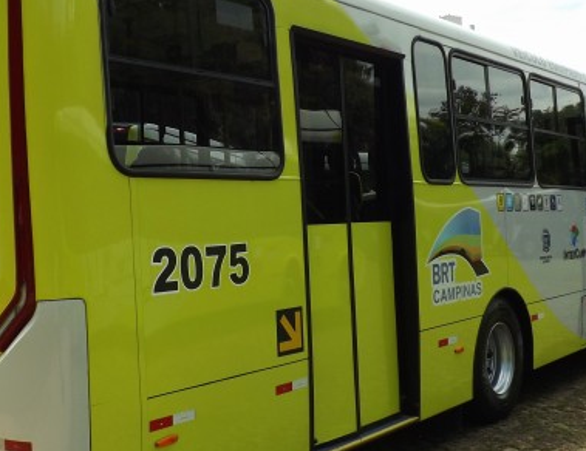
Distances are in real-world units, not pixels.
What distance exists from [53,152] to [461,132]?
12.5 feet

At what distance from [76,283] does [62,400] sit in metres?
0.49

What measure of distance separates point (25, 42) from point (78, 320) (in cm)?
120

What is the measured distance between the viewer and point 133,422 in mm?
3498

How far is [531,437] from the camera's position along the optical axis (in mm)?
6180

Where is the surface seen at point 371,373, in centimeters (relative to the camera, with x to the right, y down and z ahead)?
(51, 96, 518)

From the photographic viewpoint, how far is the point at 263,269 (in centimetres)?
423

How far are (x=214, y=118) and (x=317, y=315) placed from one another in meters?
1.37

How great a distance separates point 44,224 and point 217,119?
113cm

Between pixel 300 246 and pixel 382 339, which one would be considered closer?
pixel 300 246

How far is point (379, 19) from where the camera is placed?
213 inches

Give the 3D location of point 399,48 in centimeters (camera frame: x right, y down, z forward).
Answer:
(75, -124, 558)

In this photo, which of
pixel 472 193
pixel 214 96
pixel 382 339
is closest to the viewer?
pixel 214 96

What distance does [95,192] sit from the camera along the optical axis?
3399mm

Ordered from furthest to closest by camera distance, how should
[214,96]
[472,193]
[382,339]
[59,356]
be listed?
[472,193] > [382,339] > [214,96] > [59,356]

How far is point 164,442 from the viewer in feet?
11.9

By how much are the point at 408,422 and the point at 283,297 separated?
5.29 feet

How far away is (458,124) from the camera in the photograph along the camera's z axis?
20.5ft

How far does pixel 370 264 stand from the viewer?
5251 millimetres

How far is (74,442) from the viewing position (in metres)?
3.28

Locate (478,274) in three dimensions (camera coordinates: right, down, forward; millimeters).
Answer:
(1453, 381, 6272)

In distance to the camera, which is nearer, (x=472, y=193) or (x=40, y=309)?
(x=40, y=309)

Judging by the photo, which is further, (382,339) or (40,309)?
(382,339)
